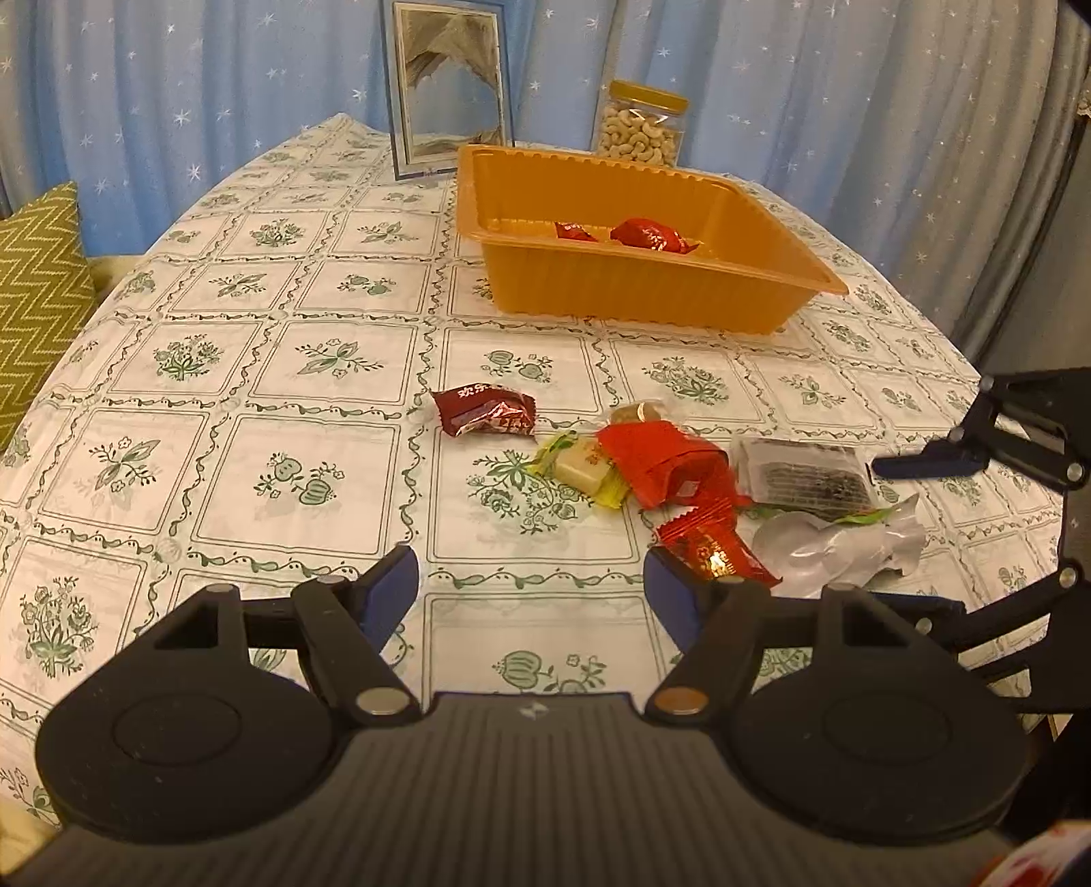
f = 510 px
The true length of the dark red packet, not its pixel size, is 1.9 inches.
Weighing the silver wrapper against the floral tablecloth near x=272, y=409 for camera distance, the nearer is the silver wrapper.
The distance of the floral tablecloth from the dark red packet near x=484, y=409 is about 4.3 inches.
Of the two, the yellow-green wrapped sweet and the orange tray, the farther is the orange tray.
